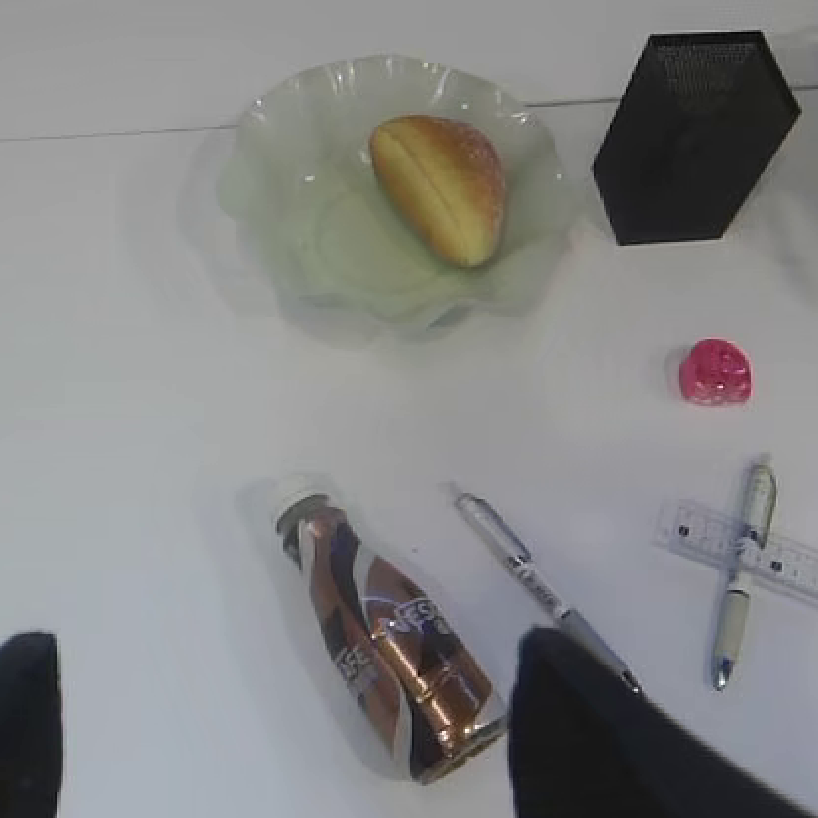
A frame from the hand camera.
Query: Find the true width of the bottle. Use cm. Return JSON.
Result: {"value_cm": 5.3}
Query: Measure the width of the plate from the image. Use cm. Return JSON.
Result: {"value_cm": 21.1}
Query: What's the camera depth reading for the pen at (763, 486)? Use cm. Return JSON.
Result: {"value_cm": 54.6}
